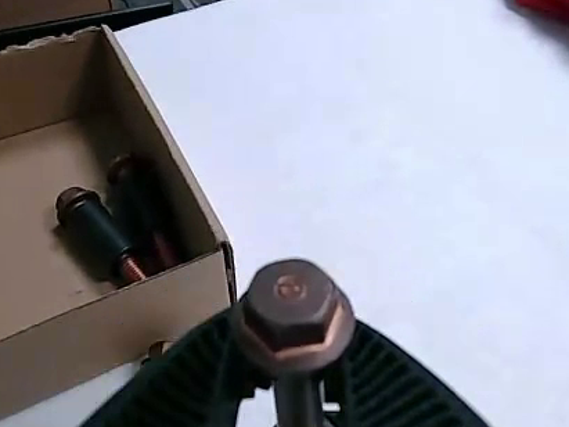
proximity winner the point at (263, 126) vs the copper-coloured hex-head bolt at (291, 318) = The copper-coloured hex-head bolt at (291, 318).
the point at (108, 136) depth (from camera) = 348 millimetres.
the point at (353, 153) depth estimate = 351 millimetres.
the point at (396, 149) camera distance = 353 millimetres.
